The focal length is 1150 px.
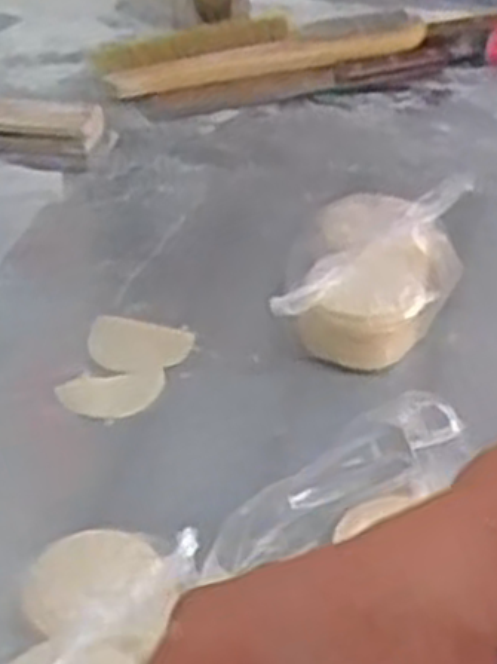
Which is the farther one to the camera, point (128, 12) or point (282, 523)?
point (128, 12)

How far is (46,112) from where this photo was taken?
3.981 ft

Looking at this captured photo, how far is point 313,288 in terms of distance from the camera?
0.910m

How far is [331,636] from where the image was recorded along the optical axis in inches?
11.91

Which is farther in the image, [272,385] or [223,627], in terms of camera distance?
[272,385]

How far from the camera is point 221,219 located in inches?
44.27

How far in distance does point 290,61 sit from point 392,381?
0.529 m

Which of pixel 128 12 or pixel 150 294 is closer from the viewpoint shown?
pixel 150 294

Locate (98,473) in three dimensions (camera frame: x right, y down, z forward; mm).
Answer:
(-113, 106, 859)

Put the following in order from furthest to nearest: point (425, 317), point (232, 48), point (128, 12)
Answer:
1. point (128, 12)
2. point (232, 48)
3. point (425, 317)

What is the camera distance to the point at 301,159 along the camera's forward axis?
1206mm

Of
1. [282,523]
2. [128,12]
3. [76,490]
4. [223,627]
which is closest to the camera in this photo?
[223,627]

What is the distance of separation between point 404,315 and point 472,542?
613mm

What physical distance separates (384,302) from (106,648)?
38.8cm

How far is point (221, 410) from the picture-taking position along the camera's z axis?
35.61 inches

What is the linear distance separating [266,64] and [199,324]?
0.481m

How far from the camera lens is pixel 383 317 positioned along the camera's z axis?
2.988 ft

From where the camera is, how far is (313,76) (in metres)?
1.336

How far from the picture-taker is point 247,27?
138.7cm

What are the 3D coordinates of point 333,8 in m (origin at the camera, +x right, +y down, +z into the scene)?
(0.104, -0.399, 1.506)

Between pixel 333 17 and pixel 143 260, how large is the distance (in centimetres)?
55.7

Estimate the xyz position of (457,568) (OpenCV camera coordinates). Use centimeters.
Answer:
(5.6, 6.3, 30.7)

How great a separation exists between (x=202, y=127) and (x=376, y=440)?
1.998 feet
